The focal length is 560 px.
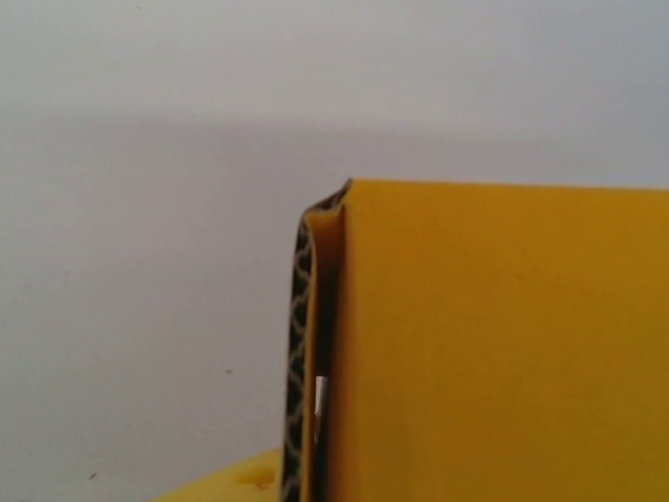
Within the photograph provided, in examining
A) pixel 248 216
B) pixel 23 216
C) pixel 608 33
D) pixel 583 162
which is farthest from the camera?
pixel 608 33

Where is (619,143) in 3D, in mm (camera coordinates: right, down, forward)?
(177, -67, 357)

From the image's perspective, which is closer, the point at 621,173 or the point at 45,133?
the point at 45,133

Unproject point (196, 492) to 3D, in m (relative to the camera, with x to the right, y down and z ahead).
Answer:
(-0.018, 0.032, 0.073)

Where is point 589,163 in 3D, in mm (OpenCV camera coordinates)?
(151, -51, 338)

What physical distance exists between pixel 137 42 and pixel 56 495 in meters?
0.20

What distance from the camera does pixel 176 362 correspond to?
0.20 m

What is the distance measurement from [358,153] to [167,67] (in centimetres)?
10.1

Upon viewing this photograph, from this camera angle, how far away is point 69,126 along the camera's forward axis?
0.24 meters

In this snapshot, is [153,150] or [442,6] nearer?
[153,150]

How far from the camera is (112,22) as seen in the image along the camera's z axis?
0.27 metres

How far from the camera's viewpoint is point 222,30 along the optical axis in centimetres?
29.2

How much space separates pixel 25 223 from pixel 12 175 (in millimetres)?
23

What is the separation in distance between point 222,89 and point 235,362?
13.7 centimetres

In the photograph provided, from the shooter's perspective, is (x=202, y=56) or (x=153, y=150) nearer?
(x=153, y=150)

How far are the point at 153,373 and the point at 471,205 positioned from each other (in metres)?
0.16

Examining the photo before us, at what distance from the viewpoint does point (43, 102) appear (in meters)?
0.24

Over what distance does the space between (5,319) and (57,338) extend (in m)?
0.02

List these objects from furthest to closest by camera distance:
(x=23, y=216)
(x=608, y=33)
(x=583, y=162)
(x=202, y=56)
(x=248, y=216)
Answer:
(x=608, y=33), (x=583, y=162), (x=202, y=56), (x=248, y=216), (x=23, y=216)

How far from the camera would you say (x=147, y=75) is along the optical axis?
262 millimetres

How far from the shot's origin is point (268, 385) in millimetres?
211

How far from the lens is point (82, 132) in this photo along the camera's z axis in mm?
237

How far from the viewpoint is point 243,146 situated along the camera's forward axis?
0.856 feet
